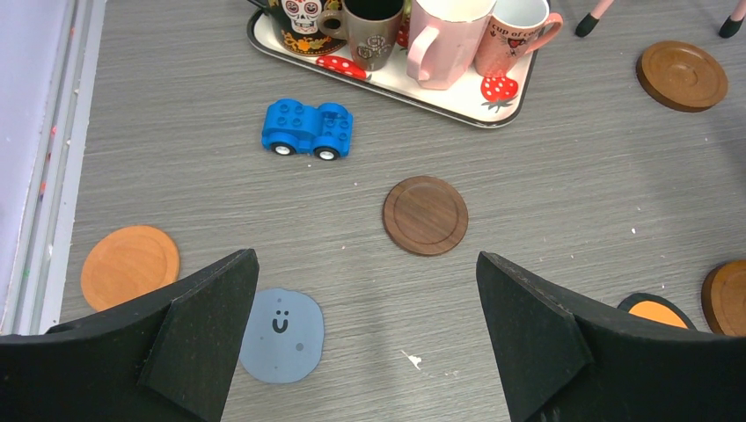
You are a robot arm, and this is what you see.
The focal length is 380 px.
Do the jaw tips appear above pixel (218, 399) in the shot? yes
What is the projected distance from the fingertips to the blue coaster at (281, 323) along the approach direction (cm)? 6.6
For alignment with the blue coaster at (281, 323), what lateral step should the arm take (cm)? left 8.2
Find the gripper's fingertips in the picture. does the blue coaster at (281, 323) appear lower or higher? lower
